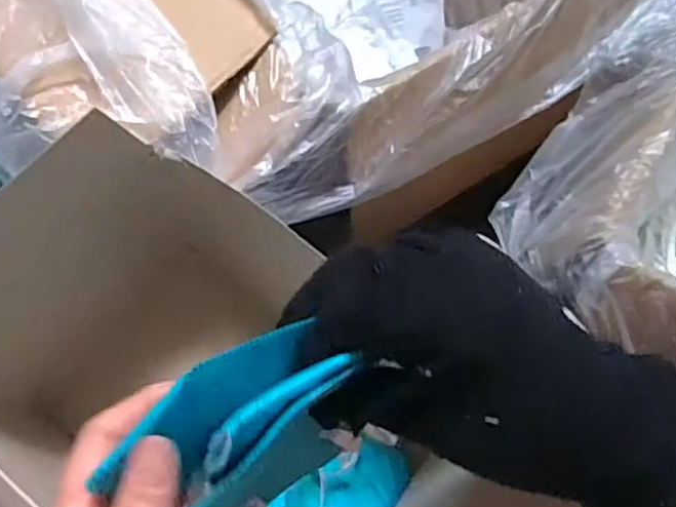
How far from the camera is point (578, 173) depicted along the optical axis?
22.78 inches

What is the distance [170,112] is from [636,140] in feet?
1.196

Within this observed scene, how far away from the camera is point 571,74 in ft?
1.964

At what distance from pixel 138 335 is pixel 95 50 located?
0.766 feet

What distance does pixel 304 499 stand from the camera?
0.465 meters

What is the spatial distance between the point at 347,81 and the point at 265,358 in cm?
31.5

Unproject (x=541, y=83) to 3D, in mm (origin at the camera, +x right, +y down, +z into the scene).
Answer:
(175, -152, 597)

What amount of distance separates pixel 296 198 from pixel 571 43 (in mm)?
278

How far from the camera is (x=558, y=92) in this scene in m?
0.604

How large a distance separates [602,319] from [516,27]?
0.240 m

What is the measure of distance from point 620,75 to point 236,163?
1.078 ft

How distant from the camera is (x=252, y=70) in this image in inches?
20.60

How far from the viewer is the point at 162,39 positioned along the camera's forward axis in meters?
0.502

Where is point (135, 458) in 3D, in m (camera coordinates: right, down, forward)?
(-0.074, 0.074, 0.222)

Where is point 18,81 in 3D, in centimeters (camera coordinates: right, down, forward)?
(-26.7, -14.3, 49.9)

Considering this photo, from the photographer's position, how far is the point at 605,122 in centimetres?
57.1

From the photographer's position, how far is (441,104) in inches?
21.61

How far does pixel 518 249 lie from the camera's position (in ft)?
1.859
